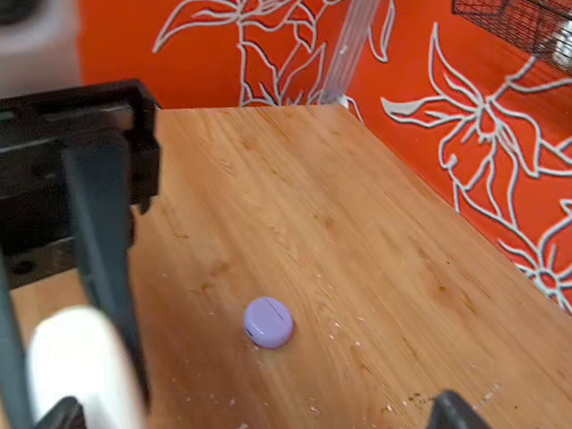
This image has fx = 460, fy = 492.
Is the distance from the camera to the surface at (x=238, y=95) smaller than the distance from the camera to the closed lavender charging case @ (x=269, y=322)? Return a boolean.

false

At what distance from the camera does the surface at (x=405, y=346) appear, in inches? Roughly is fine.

Maybe 21 in.

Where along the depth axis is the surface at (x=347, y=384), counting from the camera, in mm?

It's about 466 mm away.

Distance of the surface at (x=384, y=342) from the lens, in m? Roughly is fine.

Somewhere near 0.52 m.

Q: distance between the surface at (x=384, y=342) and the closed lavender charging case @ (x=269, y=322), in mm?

Straight line: 135 mm.

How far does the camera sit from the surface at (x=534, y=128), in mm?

The camera is 675 mm from the surface at (x=534, y=128).

